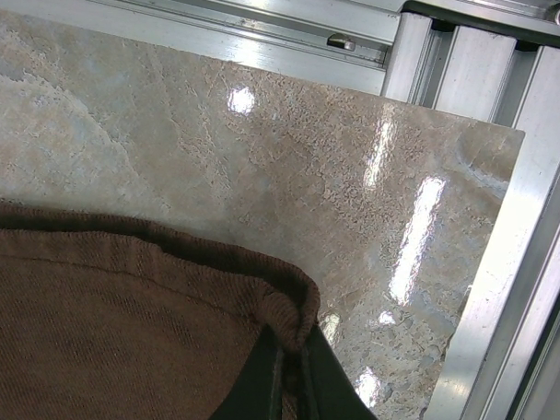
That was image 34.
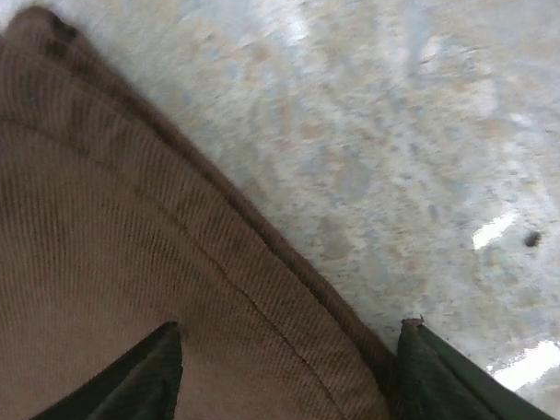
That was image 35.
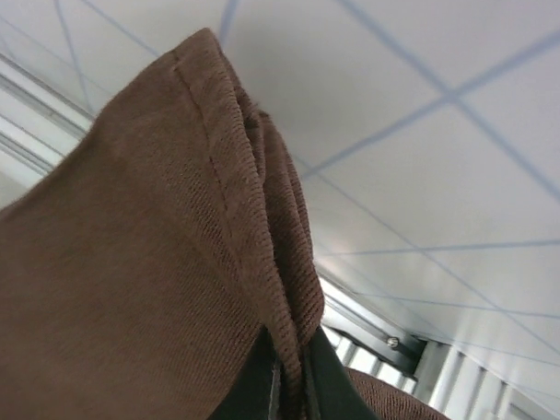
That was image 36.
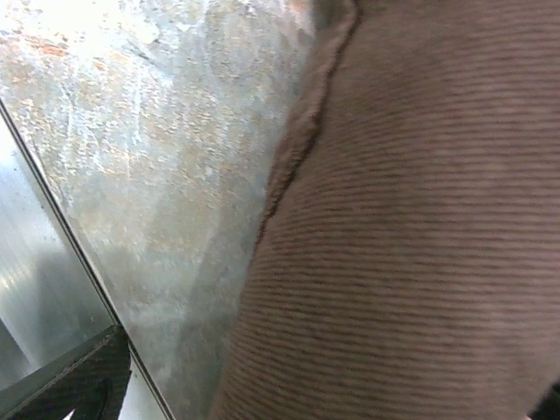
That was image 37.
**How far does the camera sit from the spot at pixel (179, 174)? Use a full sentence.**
The depth at the spot at pixel (179, 174) is 9.3 centimetres.

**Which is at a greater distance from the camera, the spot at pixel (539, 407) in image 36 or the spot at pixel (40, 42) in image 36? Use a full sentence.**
Seen from the camera, of the spot at pixel (539, 407) in image 36 and the spot at pixel (40, 42) in image 36 the further one is the spot at pixel (539, 407) in image 36.

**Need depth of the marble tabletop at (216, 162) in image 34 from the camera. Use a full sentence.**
The distance from the camera to the marble tabletop at (216, 162) in image 34 is 11.6 centimetres.

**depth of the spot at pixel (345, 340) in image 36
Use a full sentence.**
The spot at pixel (345, 340) in image 36 sits 32.2 centimetres from the camera.

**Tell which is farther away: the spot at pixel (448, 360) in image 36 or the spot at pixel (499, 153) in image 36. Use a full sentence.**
From the camera's viewpoint, the farther of the spot at pixel (448, 360) in image 36 and the spot at pixel (499, 153) in image 36 is the spot at pixel (448, 360) in image 36.

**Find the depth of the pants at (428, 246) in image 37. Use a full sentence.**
From the lens, the pants at (428, 246) in image 37 is about 5.9 centimetres away.

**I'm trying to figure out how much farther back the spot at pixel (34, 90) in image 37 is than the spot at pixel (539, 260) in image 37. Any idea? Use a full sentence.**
Compared with the spot at pixel (539, 260) in image 37, the spot at pixel (34, 90) in image 37 is farther from the lens by 2.1 centimetres.

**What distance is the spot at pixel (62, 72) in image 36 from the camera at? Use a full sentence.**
As far as I can tell, the spot at pixel (62, 72) in image 36 is 24.3 centimetres from the camera.

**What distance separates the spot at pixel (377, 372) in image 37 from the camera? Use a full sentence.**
The camera sees the spot at pixel (377, 372) in image 37 at a depth of 5.8 centimetres.

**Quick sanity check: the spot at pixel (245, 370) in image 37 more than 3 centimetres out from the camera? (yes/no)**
Yes.

